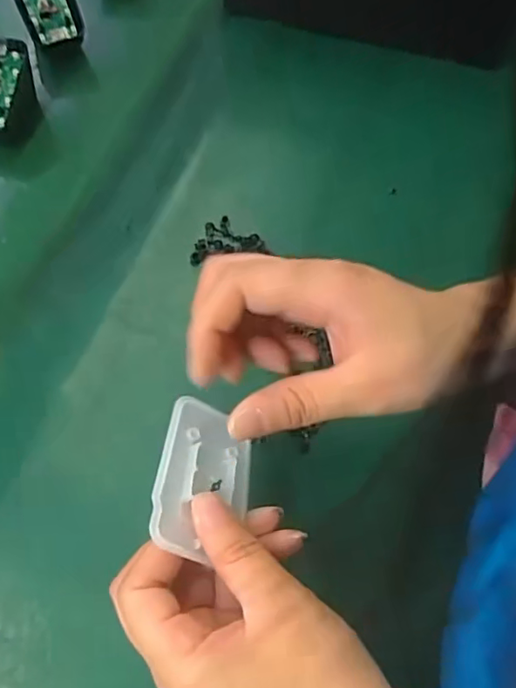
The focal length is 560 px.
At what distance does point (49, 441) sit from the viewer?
31.8cm

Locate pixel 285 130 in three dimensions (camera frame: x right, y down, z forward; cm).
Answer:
(1.7, -15.1, 45.6)

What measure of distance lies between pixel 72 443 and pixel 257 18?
36.9cm

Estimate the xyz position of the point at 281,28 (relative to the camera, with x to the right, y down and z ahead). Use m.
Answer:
(0.014, -0.240, 0.497)

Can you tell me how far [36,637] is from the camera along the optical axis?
0.256 metres

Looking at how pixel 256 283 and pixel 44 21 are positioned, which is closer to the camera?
pixel 256 283

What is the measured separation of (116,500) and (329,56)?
38.4 cm

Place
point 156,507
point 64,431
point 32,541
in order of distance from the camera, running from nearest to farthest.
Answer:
point 156,507, point 32,541, point 64,431

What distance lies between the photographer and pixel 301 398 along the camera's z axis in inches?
8.60

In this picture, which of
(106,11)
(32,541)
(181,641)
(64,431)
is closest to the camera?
(181,641)

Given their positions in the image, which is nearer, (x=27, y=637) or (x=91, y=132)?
(x=27, y=637)

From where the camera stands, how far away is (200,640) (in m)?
0.178

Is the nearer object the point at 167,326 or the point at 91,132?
the point at 167,326

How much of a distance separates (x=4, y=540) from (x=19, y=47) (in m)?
0.344

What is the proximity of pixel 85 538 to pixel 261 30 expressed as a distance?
1.365 feet

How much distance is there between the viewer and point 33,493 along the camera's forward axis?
0.982 ft

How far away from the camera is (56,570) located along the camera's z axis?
0.277 metres

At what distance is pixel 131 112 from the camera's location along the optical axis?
46.7 centimetres

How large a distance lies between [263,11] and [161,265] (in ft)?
0.764

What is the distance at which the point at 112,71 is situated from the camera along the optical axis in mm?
485

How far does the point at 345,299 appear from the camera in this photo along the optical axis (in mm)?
215

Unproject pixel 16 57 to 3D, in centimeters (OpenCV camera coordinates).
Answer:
(-17.4, -19.3, 42.5)

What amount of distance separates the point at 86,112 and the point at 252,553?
38.6 centimetres
